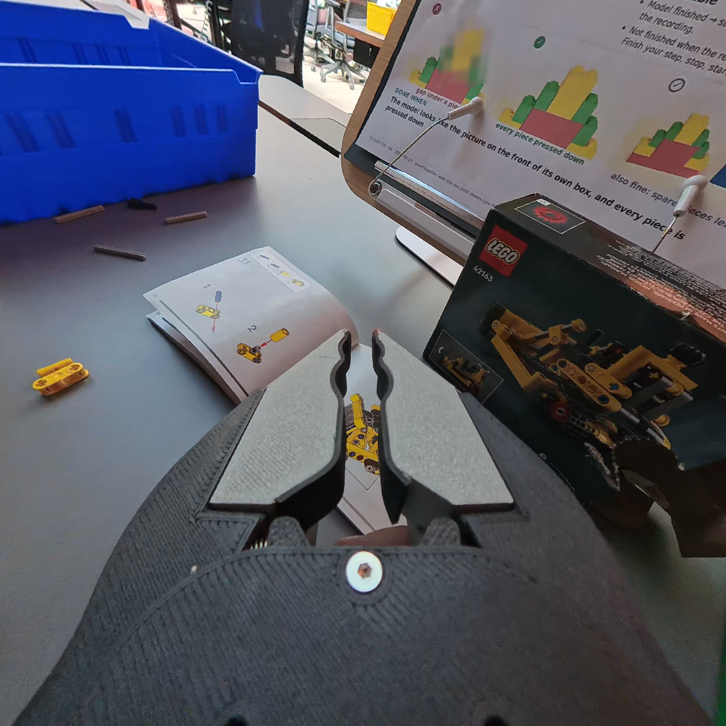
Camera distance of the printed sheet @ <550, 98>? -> 20 centimeters or so.
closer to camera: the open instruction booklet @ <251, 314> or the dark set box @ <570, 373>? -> The dark set box is closest.
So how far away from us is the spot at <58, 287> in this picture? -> Around 22 centimeters.
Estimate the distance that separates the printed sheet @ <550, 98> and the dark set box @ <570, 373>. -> About 19 centimeters apart.
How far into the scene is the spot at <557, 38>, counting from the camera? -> It's roughly 20 centimeters from the lens.
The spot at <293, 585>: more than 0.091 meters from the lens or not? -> Nope.
